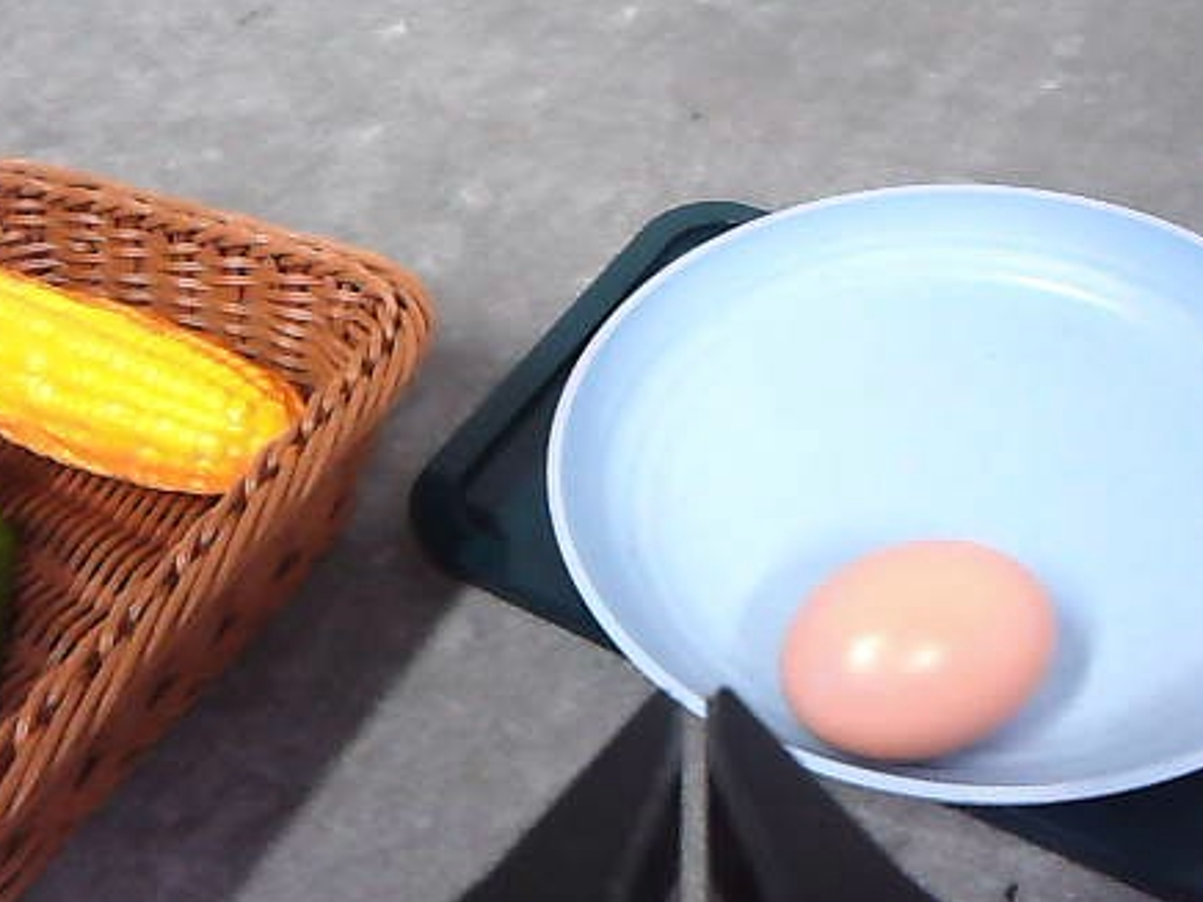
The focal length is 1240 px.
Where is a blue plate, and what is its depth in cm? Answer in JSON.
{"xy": [967, 376], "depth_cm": 34.3}
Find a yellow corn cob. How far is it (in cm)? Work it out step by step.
Pixel: (70, 371)
Endpoints: (59, 461), (112, 301)
Apparent size = sqrt((112 - 59)**2 + (461 - 301)**2) = 169 px
Actual size ~ 4.4 cm
Distance from the camera = focal length * actual size / apparent size = 1240 * 4.4 / 169 = 32.3 cm
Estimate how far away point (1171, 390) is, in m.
0.327
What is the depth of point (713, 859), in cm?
10.2
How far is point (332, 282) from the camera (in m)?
0.325
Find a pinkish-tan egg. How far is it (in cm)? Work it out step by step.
Pixel: (922, 652)
Endpoints: (782, 650), (1052, 650)
Apparent size = 1052 - 782 = 270 px
Actual size ~ 5.5 cm
Distance from the camera = focal length * actual size / apparent size = 1240 * 5.5 / 270 = 25.3 cm
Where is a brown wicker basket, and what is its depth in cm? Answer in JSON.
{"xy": [304, 489], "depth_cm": 27.5}
